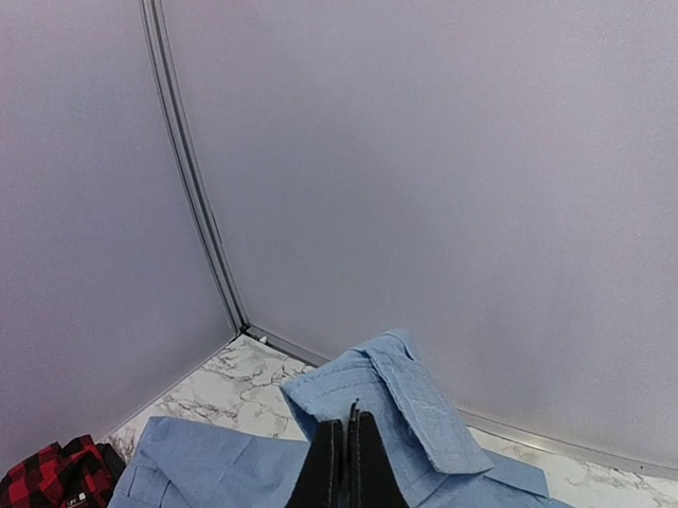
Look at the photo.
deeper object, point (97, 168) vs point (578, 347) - point (97, 168)
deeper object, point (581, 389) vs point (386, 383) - point (581, 389)
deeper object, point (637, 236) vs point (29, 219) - point (29, 219)
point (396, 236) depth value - 43.2 cm
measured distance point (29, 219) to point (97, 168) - 14.8 cm
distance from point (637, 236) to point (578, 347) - 14.4 cm
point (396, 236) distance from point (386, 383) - 31.9 cm
